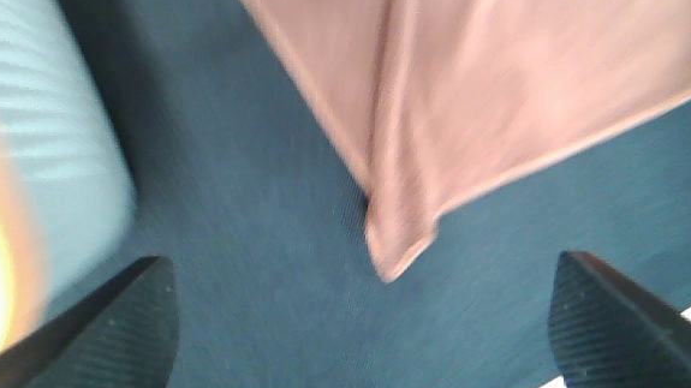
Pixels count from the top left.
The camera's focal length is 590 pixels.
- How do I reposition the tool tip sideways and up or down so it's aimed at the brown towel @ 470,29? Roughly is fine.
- 8 cm to the right, then 0 cm up
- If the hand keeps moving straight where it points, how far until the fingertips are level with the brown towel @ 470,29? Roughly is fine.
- 29 cm
